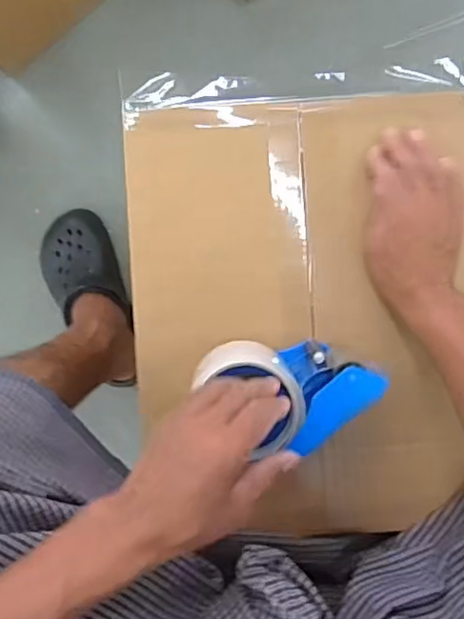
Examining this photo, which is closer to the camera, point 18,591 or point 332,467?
point 18,591

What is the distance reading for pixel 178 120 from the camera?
514 mm

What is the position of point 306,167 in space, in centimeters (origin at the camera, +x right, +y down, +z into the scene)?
(6.7, -12.8, 51.5)

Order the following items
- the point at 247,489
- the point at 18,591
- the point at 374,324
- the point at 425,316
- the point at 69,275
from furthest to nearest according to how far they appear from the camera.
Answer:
the point at 69,275 → the point at 374,324 → the point at 425,316 → the point at 247,489 → the point at 18,591

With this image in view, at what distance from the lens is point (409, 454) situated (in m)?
0.54

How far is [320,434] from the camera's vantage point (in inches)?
17.77

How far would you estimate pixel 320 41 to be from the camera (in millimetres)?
829

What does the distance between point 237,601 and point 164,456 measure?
4.66 inches

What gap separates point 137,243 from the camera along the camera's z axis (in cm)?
52.9

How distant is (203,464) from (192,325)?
0.17 metres

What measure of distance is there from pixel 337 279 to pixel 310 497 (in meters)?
0.20

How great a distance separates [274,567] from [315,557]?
0.09 metres

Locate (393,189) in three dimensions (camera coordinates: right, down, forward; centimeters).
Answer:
(13.6, -10.2, 48.5)

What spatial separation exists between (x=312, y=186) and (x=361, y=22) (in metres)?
0.45

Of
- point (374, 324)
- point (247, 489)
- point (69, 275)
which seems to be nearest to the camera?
point (247, 489)

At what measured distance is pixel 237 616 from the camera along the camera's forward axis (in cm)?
40.8

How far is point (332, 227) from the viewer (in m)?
0.52

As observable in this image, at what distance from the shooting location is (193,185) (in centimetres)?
52.3

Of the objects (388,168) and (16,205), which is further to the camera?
(16,205)

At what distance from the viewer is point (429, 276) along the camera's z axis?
47.8 centimetres

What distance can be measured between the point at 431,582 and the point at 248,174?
370 millimetres

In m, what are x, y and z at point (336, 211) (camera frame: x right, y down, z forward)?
(0.094, -0.088, 0.516)

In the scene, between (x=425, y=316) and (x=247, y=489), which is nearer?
(x=247, y=489)
